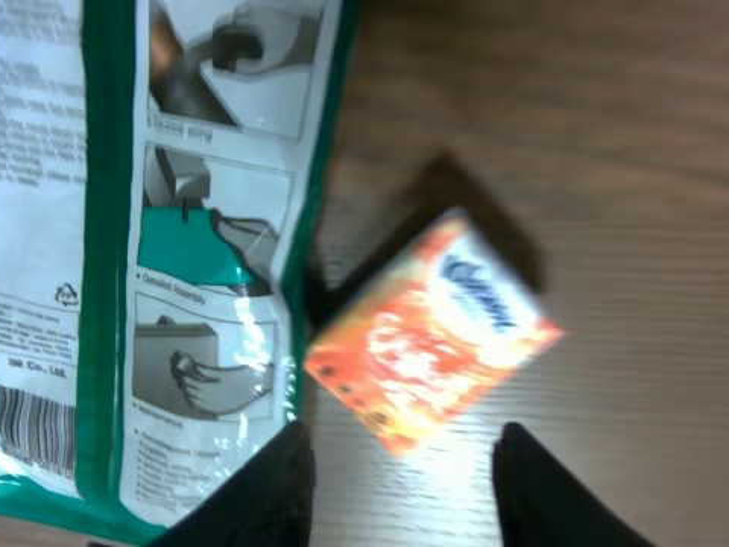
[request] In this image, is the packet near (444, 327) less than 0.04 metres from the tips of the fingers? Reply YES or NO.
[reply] NO
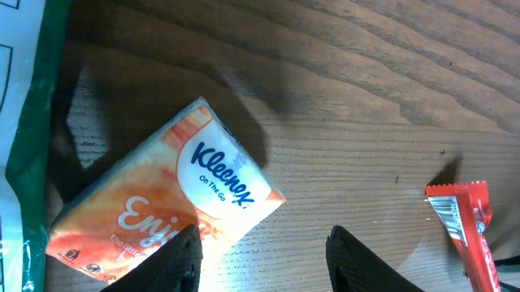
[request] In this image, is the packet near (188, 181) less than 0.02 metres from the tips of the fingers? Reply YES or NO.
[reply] NO
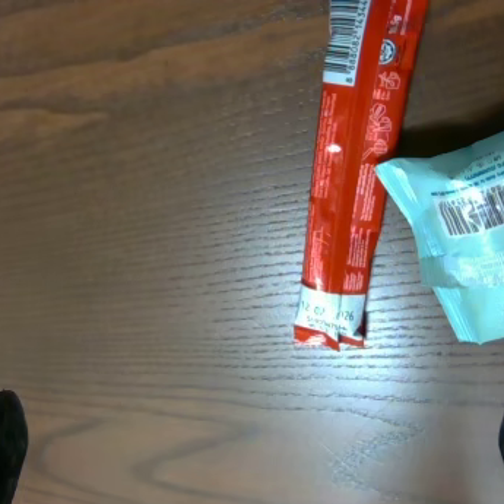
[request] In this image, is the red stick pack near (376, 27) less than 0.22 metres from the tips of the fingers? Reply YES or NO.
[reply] YES
